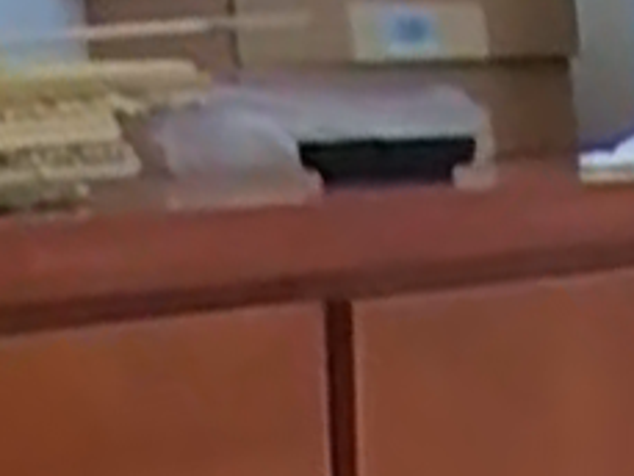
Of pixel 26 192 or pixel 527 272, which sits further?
pixel 527 272

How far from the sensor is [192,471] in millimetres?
822

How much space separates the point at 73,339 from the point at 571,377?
11.43 inches

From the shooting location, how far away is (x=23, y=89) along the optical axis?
0.82m

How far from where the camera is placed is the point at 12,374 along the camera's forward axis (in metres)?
0.77

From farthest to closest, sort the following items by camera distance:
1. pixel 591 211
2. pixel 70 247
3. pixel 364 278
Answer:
pixel 591 211 > pixel 364 278 > pixel 70 247

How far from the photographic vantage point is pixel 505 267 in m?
0.96

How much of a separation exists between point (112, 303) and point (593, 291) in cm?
29.1

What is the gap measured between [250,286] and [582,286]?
8.15 inches

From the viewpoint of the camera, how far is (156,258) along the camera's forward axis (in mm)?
819

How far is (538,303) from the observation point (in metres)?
0.96

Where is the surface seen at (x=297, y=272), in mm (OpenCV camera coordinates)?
(-9, 16, 876)

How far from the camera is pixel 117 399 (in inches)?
31.27

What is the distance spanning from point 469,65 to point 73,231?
752mm

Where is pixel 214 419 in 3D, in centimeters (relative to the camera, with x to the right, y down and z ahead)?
(-4.6, 8.1, 83.2)

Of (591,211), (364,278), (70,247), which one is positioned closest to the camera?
(70,247)

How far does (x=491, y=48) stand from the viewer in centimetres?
154.2

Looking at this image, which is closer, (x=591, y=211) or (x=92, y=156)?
(x=92, y=156)

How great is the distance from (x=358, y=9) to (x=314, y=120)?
0.945 ft

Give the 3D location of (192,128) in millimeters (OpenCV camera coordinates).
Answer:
(-84, -74, 1245)

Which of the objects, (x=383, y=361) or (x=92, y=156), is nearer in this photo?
(x=92, y=156)

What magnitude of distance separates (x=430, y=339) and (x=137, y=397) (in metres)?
0.18

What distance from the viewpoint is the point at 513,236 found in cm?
97.6
